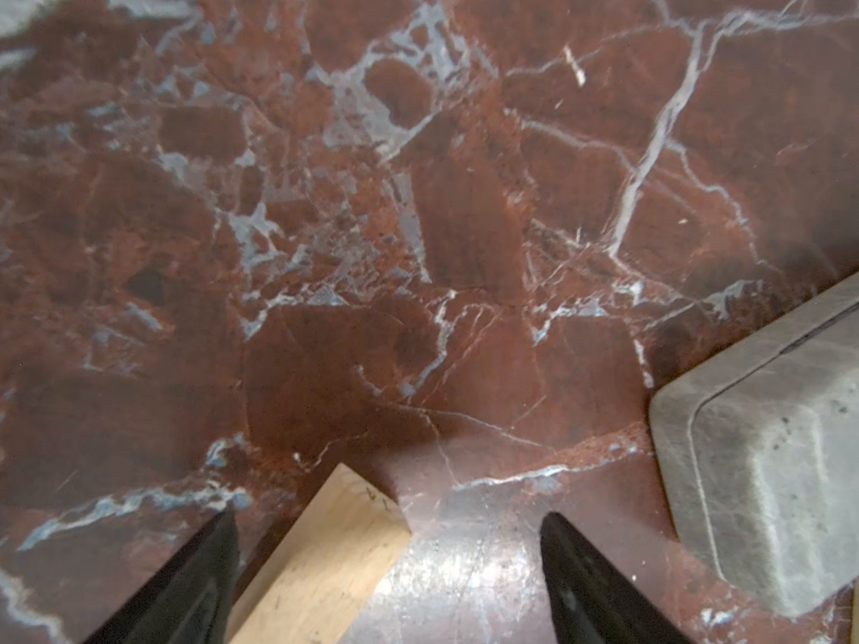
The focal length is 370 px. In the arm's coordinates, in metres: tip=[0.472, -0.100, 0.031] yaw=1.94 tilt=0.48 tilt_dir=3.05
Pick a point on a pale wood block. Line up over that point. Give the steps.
Pale wood block: pixel (310, 590)
Going straight down, the gripper lands at: (385, 525)
Error right in the picture: about -0.020 m
Error up in the picture: about -0.015 m
Picture right, in the arm's axes = (cos(yaw), sin(yaw)) = (cos(1.94), sin(1.94)) = (-0.361, 0.933)
Picture up, in the arm's axes = (-sin(yaw), cos(yaw)) = (-0.933, -0.361)
Move = error right * picture right + error up * picture up = -0.020 * (-0.361, 0.933) + (-0.015) * (-0.933, -0.361) = (0.021, -0.013) m
Target = tip + move = (0.472, -0.100) + (0.021, -0.013) = (0.493, -0.113) m
Distance to move = sqrt(0.021^2 + (-0.013)^2) = 0.025 m
Lined up to begin with (within 0.02 m)? 0.025 >= 0.02, so no
